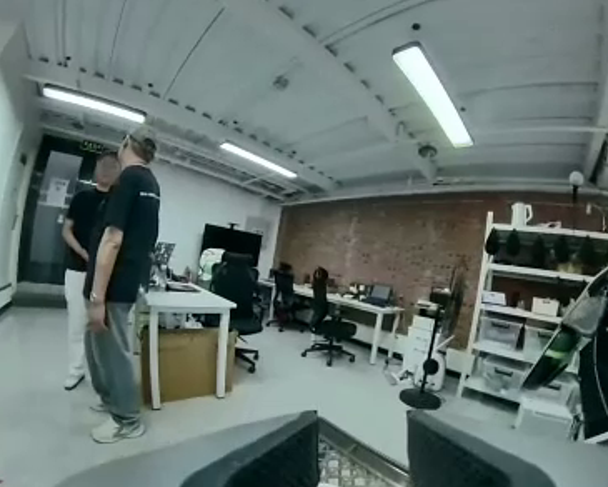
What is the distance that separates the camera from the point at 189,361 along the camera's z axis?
1.736 meters

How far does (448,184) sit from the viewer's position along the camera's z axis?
3.362 meters

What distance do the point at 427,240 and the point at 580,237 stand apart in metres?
2.065

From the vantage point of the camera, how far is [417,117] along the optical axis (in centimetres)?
259.6

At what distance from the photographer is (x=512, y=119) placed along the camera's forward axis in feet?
6.498

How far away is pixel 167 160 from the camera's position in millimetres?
4662

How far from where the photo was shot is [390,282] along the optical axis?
3.791m

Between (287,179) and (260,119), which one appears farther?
(287,179)

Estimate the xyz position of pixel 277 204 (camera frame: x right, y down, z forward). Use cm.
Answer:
(-63.9, -93.1, 615.0)

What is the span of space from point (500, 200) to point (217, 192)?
5061 mm

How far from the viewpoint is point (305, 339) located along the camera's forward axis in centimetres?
396.5

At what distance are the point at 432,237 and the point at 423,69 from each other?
8.178 ft

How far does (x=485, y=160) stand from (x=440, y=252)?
1.464m

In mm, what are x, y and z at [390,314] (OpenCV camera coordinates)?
(1326, 1090, 3631)

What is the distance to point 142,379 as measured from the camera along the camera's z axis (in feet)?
5.118

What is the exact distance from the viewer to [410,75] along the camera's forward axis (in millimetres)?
1584

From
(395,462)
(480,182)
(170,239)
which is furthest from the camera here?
(170,239)

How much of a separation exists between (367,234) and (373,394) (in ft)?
9.261

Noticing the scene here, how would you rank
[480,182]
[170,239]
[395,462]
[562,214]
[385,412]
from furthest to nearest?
[170,239]
[480,182]
[562,214]
[385,412]
[395,462]

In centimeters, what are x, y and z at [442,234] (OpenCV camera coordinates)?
(197.5, -18.4, 331.1)

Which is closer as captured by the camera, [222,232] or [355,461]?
[355,461]

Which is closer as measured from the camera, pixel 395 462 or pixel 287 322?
pixel 395 462

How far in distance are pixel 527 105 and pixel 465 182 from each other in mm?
1535
